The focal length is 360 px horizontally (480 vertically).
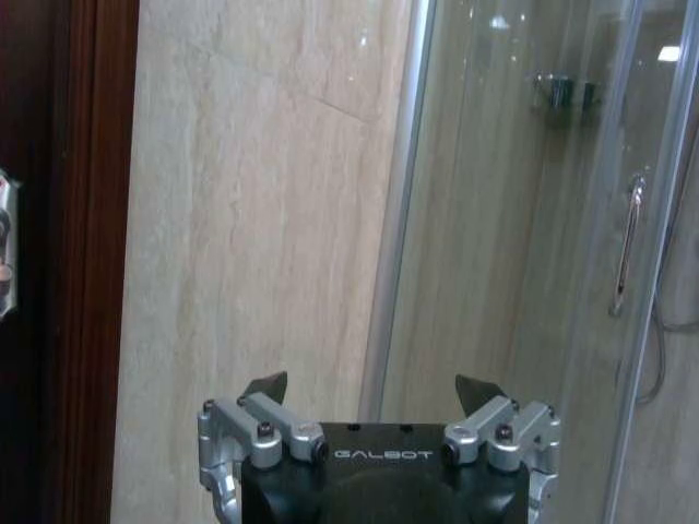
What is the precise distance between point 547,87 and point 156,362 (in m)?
0.716

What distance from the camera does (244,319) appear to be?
1.951ft

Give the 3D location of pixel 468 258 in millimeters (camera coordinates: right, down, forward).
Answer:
(217, -15, 691)

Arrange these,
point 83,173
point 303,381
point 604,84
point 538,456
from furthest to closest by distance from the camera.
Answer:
point 303,381
point 604,84
point 83,173
point 538,456

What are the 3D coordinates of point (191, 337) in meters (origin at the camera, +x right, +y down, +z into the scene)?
(-0.252, 0.080, 0.541)

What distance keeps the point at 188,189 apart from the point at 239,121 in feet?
0.363

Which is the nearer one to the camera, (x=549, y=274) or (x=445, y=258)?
(x=549, y=274)

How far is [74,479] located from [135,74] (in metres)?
0.396

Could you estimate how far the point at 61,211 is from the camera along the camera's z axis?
0.424 m

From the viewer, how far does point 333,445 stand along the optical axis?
0.133 m

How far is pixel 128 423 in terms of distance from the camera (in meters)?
0.499

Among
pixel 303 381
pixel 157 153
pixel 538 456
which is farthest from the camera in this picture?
pixel 303 381

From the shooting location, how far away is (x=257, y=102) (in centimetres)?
56.0

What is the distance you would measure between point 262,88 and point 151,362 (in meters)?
0.352

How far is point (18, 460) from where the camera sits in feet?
1.606

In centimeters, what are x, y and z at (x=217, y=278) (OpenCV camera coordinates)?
(-21.7, 1.3, 55.6)

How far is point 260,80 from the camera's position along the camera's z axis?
55.8 cm

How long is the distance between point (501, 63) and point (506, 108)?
0.245 feet

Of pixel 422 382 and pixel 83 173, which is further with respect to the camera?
pixel 422 382

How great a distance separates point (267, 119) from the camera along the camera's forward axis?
22.63 inches

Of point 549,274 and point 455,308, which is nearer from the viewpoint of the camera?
point 549,274

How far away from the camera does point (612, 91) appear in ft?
1.756

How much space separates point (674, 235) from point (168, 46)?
1.409 meters
